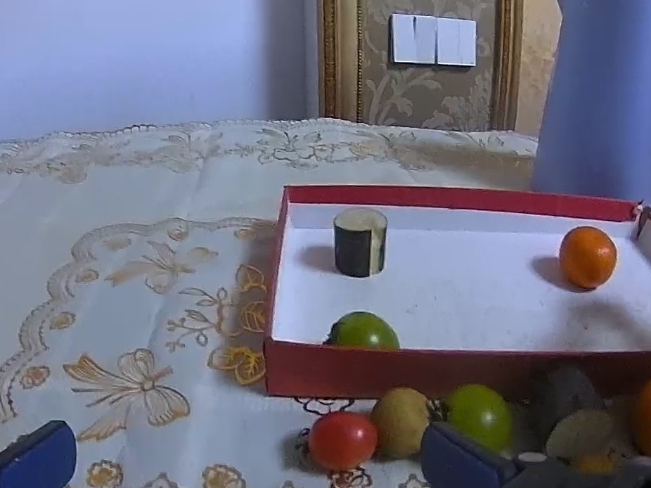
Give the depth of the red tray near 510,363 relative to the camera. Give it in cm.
21.9cm
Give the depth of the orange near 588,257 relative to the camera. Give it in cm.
29.7cm
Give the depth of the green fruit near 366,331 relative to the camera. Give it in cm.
24.3cm
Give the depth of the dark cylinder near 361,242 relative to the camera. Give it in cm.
32.1cm
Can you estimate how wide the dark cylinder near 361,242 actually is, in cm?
3.4cm
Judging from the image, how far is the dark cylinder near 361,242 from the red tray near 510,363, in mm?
131mm
